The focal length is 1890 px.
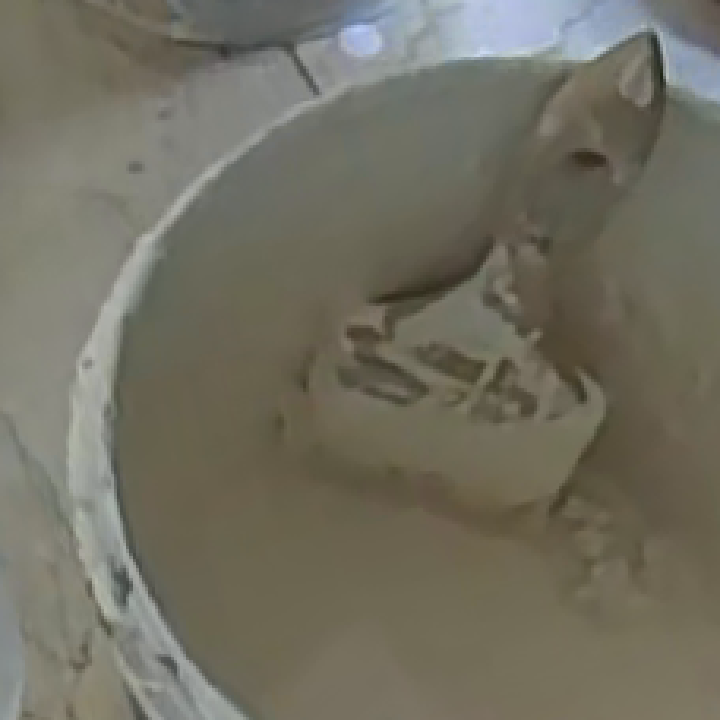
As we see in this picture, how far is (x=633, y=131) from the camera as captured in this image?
0.40m

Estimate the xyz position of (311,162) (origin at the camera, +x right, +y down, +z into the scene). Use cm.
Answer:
(-1.1, -4.3, 41.2)

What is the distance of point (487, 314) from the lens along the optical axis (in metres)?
0.46

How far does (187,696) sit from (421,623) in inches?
14.23

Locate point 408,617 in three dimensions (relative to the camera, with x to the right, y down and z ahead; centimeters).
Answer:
(1.8, 9.6, 70.4)

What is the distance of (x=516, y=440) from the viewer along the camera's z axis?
0.50m

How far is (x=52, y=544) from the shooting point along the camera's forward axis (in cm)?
55.6

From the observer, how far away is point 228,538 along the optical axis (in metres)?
0.70

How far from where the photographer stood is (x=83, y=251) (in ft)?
1.97

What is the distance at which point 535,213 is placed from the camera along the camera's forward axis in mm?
427

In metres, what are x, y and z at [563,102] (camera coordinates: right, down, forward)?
(0.043, -0.055, 0.406)

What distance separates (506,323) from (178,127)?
198 mm

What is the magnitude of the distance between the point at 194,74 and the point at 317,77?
0.140ft

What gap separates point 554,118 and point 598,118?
0.041 feet

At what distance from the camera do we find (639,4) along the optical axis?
2.192 feet

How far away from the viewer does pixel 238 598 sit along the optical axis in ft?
2.29
